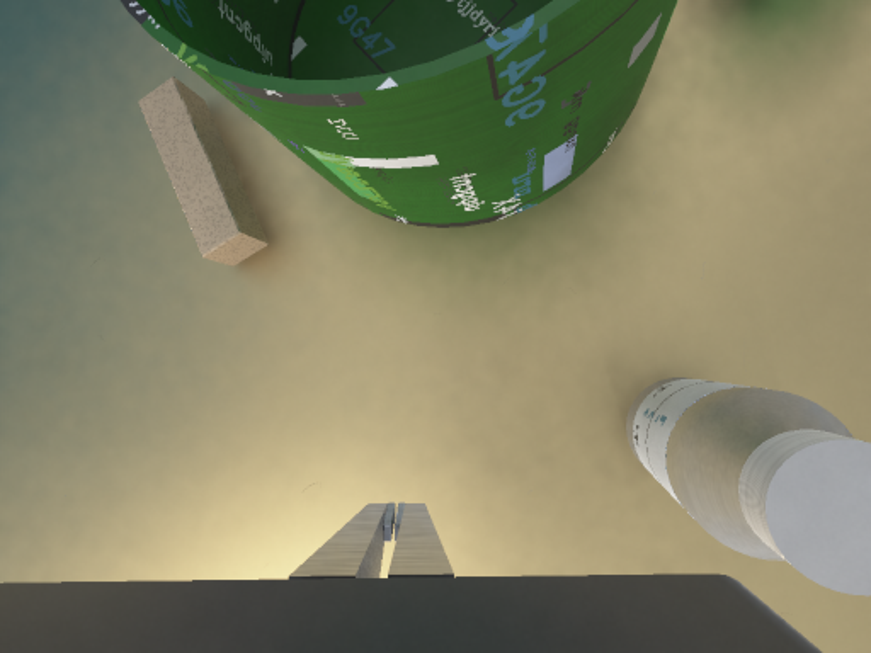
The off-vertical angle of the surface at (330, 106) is 0°.
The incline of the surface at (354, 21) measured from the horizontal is 0°.
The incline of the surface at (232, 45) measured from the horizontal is 90°.
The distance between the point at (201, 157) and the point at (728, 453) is 25.7 cm.
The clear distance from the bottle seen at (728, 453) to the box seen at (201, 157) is 20.1 cm.
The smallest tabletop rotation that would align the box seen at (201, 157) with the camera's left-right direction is 63°.
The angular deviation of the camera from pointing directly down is 14°.
